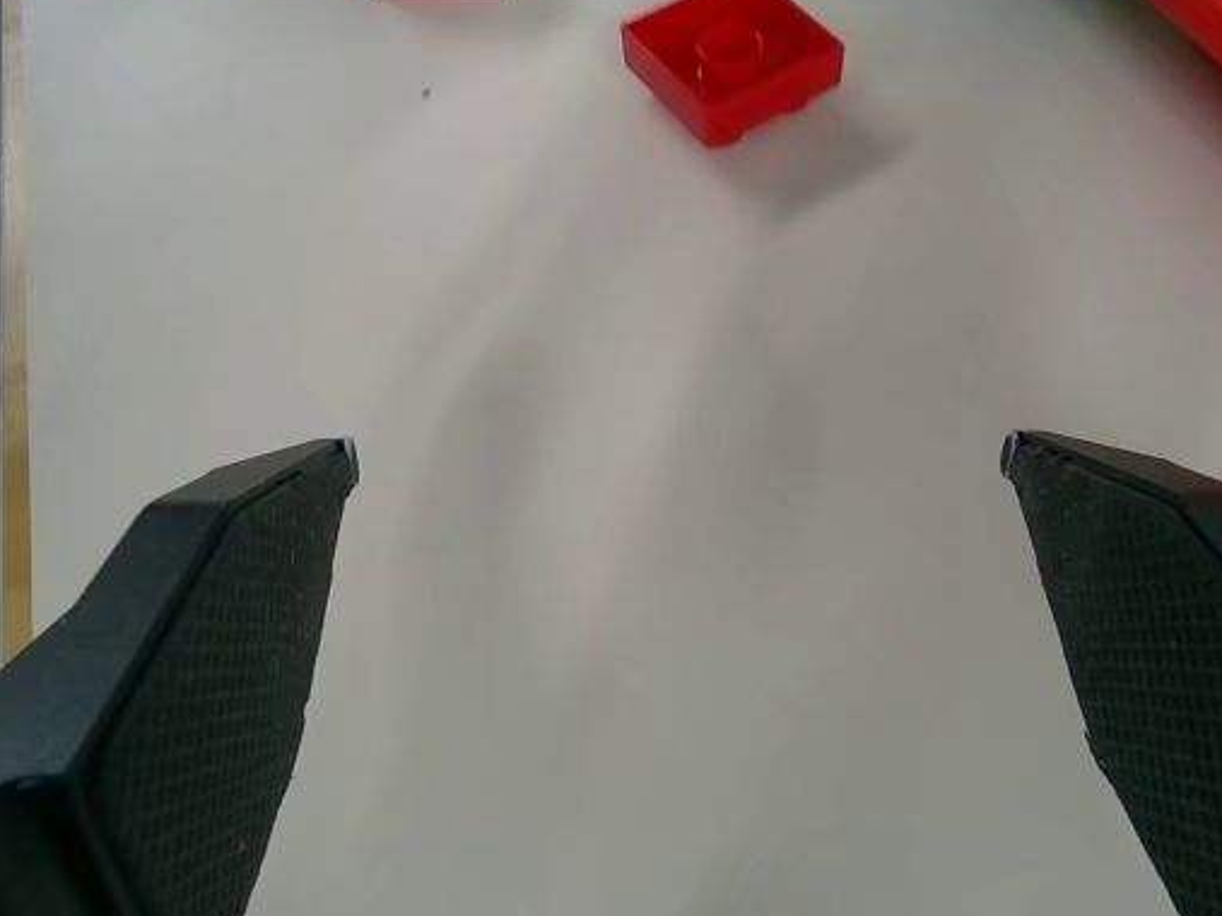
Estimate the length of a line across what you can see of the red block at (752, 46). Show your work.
Actual span: about 3.3 cm
Opposite edges: (656, 94), (811, 17)
Apparent span = sqrt((811 - 656)^2 + (94 - 17)^2) = 173 px
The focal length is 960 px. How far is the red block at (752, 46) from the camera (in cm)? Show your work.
Depth = focal length * actual span / apparent span = 960 * 3.3 / 173 = 18.3 cm
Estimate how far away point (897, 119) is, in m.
0.186
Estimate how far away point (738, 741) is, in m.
0.128
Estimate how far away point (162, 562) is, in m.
0.067
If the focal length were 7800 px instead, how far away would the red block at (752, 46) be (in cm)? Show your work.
Depth = focal length * actual span / apparent span = 7800 * 3.3 / 173 = 148.8 cm
